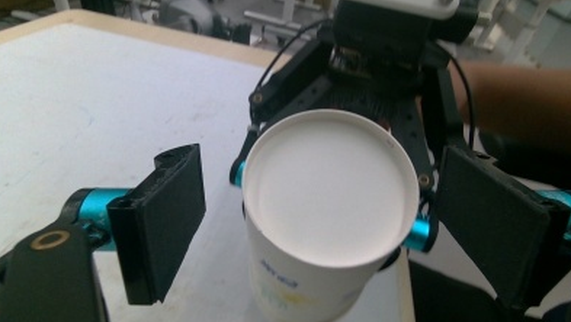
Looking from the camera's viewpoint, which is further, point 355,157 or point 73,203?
point 355,157

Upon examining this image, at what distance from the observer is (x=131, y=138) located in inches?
12.03

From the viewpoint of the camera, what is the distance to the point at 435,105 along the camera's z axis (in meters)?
0.161

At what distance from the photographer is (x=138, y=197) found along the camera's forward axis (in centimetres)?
7.1

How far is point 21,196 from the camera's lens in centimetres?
23.8

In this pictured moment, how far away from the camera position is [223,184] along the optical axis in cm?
27.7

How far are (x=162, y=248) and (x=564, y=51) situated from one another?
427.3 centimetres

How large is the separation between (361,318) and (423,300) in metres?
0.172

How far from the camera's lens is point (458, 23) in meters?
0.133

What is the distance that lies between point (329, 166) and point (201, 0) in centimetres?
214.3

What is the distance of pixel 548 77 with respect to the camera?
10.15 inches

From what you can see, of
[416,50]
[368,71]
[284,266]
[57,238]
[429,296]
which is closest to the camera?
[57,238]

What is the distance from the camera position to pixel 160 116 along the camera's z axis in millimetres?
339

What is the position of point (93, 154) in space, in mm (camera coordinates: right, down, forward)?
(-170, -6, 282)

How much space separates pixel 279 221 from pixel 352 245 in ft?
0.073

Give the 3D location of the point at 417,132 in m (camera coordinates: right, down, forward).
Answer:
(0.066, -0.014, 0.155)

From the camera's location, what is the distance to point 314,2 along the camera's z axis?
3.095m

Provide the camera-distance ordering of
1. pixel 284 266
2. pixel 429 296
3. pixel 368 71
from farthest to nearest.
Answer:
pixel 429 296 → pixel 368 71 → pixel 284 266

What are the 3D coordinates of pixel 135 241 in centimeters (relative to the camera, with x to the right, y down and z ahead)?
(-3.2, 1.7, 6.9)

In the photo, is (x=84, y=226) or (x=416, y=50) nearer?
(x=84, y=226)

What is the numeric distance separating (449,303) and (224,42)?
0.511 meters

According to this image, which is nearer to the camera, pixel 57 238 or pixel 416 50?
pixel 57 238

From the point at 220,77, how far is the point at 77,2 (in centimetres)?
212.6
